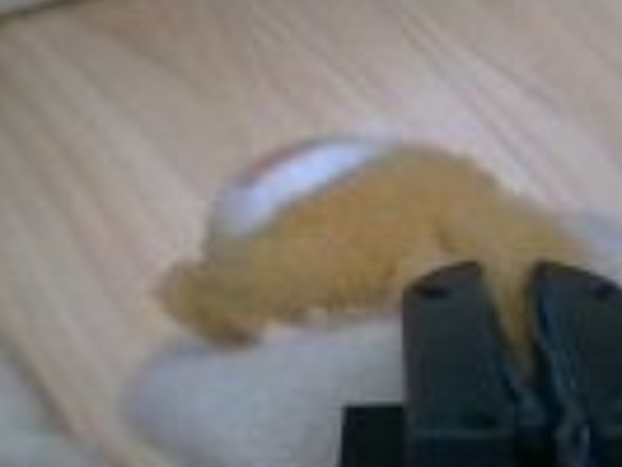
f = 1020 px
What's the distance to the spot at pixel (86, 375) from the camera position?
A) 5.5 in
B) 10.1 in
B
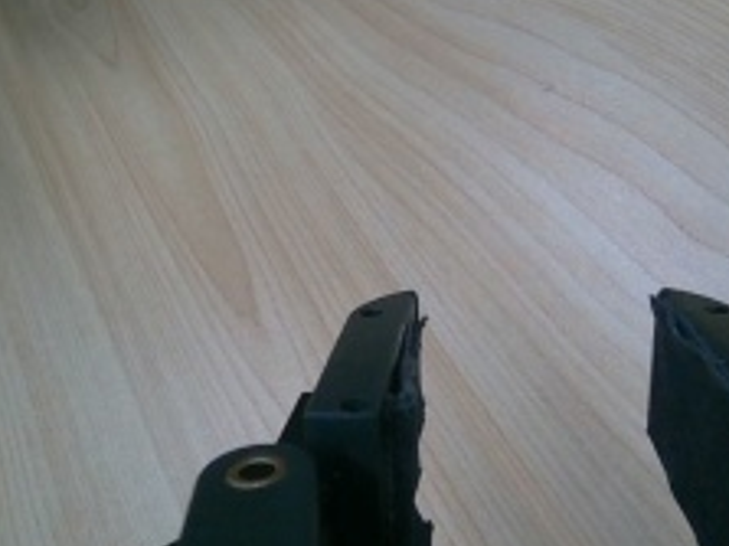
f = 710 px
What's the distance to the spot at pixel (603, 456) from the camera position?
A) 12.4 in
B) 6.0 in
B
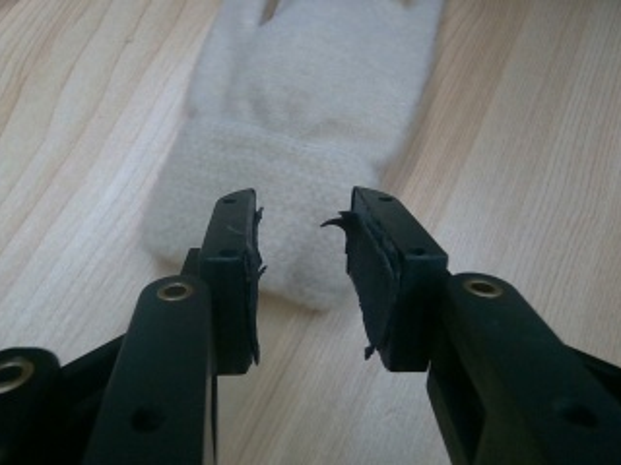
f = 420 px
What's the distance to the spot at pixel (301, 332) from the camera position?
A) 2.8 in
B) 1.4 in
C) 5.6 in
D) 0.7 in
C
